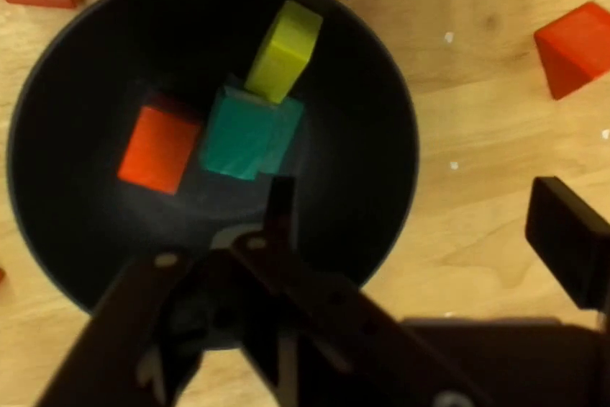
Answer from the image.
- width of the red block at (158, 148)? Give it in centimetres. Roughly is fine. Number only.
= 3
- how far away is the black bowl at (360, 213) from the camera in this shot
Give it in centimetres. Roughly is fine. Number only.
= 27
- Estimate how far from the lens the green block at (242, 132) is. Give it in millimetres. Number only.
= 220
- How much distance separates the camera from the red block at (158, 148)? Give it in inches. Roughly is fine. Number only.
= 9
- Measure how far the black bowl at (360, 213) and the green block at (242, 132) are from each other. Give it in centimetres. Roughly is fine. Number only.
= 8
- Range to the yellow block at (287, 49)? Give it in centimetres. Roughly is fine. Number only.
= 22
